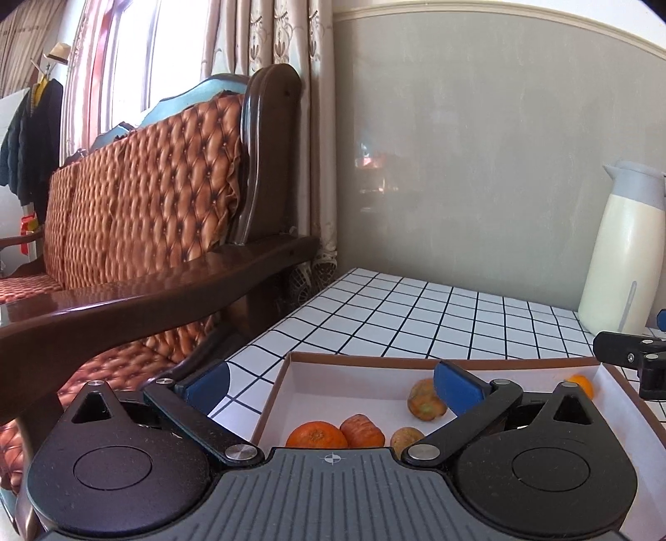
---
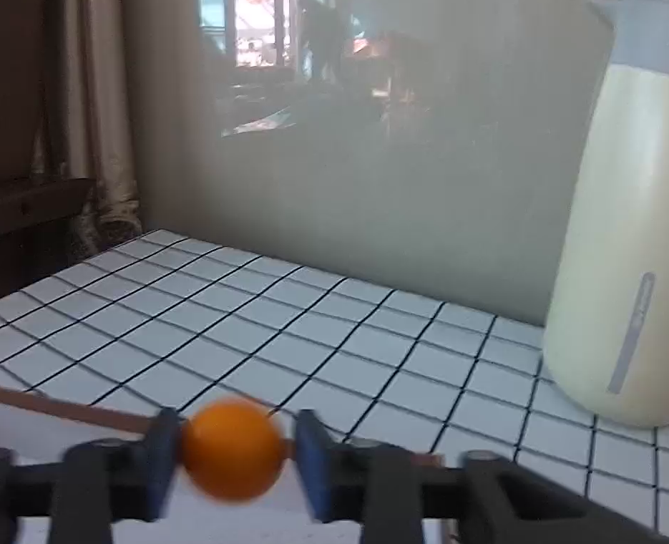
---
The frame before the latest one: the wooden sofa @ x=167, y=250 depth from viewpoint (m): 0.549
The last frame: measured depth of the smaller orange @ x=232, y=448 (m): 0.124
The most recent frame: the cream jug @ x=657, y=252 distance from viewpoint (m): 0.272
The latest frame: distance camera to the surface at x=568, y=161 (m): 0.415
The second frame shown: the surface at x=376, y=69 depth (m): 0.466
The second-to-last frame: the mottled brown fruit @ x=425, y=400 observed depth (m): 0.241
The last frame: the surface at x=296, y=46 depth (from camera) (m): 0.492
